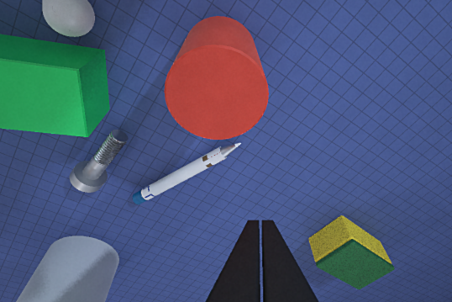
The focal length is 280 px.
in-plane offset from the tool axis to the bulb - Left: 12.7 cm and up: 8.6 cm.
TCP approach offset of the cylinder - 5.9 cm.
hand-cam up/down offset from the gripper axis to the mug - Down: 17.6 cm.
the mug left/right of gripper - Left.
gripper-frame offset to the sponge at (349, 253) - Right: 10.7 cm, down: 17.9 cm and forward: 13.5 cm.
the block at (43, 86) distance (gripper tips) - 17.2 cm.
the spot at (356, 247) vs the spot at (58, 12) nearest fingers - The spot at (58, 12).
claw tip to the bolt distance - 19.3 cm.
